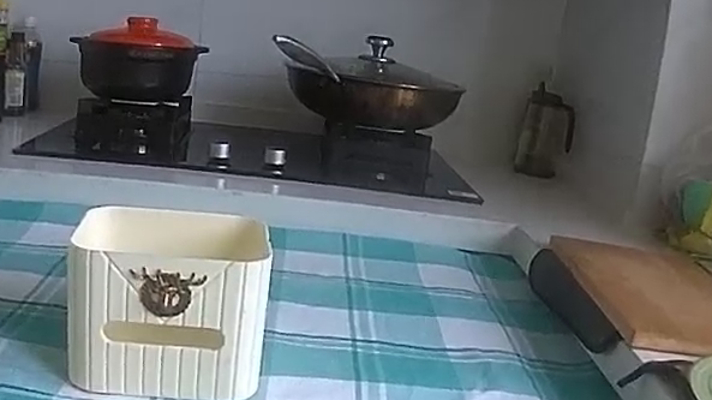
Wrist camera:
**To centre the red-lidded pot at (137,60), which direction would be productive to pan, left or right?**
left

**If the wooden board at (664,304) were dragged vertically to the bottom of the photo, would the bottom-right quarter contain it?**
yes

